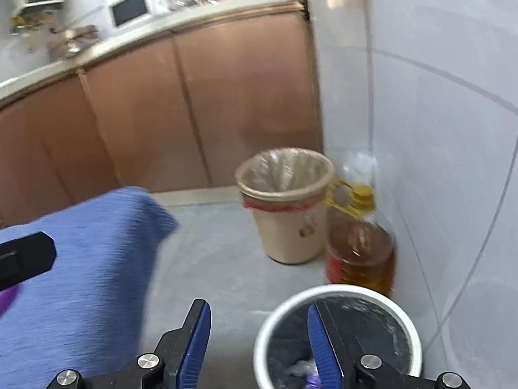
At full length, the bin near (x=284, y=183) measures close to 36 centimeters.
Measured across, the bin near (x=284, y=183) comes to 23 centimeters.
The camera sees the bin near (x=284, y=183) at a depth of 89 centimeters.
